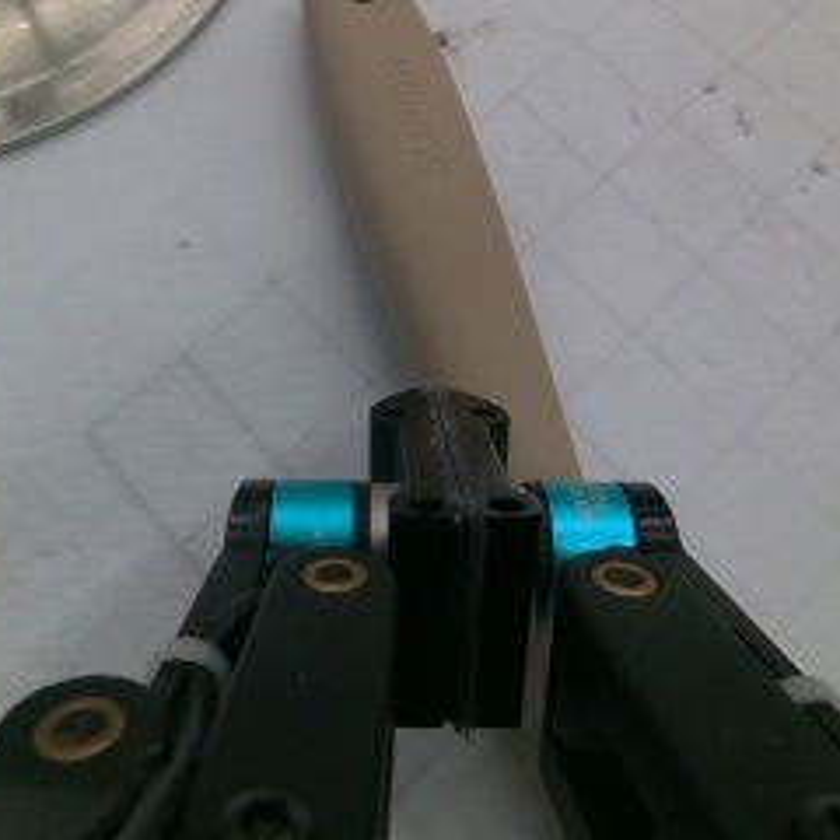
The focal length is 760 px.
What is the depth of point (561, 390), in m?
0.126
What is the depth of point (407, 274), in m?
0.100
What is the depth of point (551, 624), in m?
0.075
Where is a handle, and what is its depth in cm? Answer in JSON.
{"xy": [411, 166], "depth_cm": 10.5}
